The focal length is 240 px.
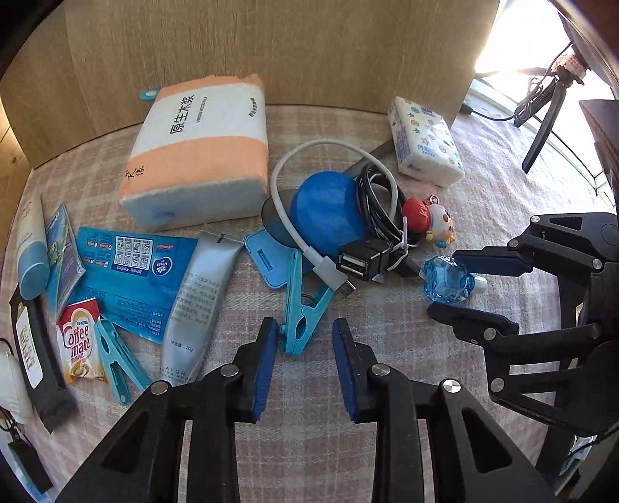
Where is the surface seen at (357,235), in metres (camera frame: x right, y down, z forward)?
(0.024, -0.012, 0.108)

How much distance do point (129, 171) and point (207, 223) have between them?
0.056m

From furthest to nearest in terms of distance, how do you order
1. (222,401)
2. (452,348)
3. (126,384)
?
(452,348), (126,384), (222,401)

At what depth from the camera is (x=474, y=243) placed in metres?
0.148

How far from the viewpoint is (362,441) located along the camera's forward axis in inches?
4.12

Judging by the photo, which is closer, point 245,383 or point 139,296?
point 245,383

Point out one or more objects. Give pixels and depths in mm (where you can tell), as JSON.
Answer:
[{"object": "small clear blue bottle", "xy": [448, 279]}, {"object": "turquoise clothes peg", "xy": [300, 305], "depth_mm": 108}, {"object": "cluttered checked table", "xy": [387, 348], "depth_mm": 122}, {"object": "orange tissue pack", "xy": [197, 151], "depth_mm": 97}]

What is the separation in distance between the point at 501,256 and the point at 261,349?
0.127m

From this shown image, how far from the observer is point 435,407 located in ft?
0.190

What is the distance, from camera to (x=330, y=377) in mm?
115

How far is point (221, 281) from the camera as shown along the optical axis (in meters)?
0.117

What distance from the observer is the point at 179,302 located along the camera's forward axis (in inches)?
4.27

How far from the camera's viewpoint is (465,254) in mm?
115

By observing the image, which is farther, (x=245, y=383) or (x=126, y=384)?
(x=126, y=384)

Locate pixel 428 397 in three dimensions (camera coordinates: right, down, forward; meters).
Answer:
(0.041, 0.045, 0.062)

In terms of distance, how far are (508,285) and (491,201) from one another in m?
0.078

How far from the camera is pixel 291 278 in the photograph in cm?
11.1
